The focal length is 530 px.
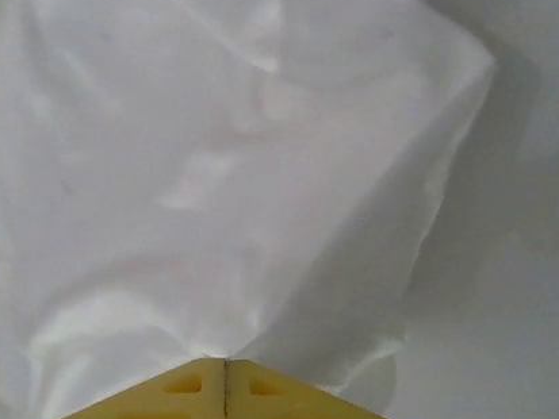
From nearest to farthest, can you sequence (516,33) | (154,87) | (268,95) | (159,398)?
(159,398) < (516,33) < (268,95) < (154,87)

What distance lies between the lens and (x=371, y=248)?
0.196 m

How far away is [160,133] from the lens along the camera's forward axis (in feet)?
0.848

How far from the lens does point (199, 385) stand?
0.266ft

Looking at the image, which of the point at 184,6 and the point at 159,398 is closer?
the point at 159,398

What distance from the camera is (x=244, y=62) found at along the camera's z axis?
0.224 meters

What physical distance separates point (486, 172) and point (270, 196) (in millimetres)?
84

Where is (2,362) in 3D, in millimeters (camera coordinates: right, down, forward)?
(-212, 118, 388)

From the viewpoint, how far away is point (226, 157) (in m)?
0.239

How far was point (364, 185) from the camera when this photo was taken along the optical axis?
0.652ft

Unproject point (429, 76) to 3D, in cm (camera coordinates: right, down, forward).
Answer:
(4.9, -4.4, 18.1)

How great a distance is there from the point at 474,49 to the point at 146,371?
226 millimetres

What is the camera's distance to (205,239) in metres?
0.252

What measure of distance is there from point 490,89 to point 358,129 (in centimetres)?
4.5

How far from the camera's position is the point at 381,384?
22.3 cm

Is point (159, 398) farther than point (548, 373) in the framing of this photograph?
No

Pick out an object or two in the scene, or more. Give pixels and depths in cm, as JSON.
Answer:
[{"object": "t-shirt", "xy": [142, 129], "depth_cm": 26.5}]

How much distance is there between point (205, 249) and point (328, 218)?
0.071m
